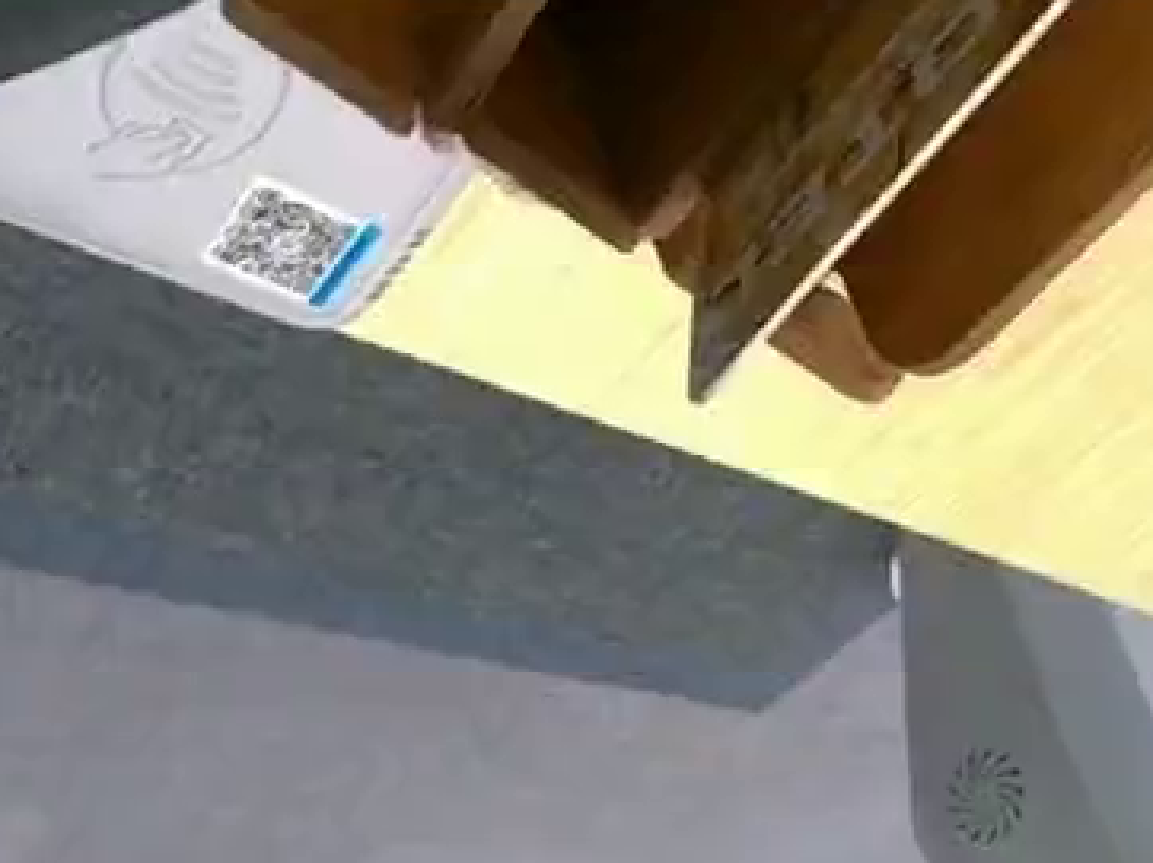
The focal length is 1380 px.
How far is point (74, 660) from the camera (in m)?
1.627
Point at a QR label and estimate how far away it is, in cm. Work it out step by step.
Position in the image: (294, 243)
Opposite edges: (231, 219), (352, 269)
Size in the image = √((352 - 231)² + (269 - 219)²) = 131 px
Real size ≈ 2.3 cm
Distance from the camera = focal length × real size / size in the image = 1380 × 2.3 / 131 = 24.2 cm
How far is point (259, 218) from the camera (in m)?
0.245
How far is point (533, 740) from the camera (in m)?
2.086
